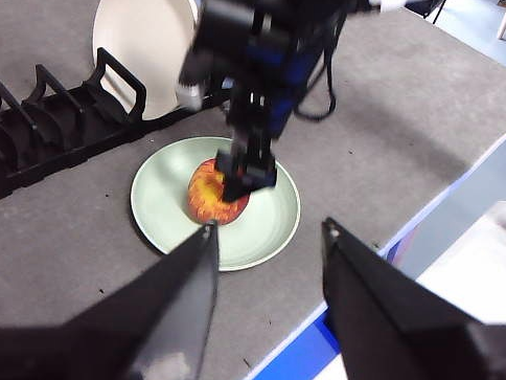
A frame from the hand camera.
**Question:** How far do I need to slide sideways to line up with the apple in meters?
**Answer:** Approximately 0.071 m left.

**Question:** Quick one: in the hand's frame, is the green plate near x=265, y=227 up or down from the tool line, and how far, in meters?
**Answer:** Go 0.225 m down.

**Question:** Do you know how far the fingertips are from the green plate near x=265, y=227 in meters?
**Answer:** I'd put it at 0.447 m.

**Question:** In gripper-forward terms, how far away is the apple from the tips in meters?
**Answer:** The apple: 0.357 m.

